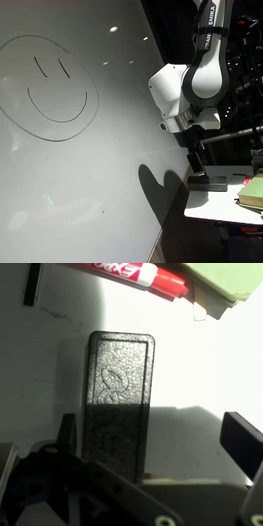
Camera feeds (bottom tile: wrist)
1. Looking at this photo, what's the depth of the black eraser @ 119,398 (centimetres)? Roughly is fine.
23 cm.
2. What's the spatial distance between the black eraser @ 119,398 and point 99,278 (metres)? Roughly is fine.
0.10 m.
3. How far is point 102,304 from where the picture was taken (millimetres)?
216 mm.
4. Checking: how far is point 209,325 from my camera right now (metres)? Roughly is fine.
0.22 m.
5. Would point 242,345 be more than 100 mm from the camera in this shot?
Yes.
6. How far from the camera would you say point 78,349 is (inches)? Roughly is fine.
9 in.
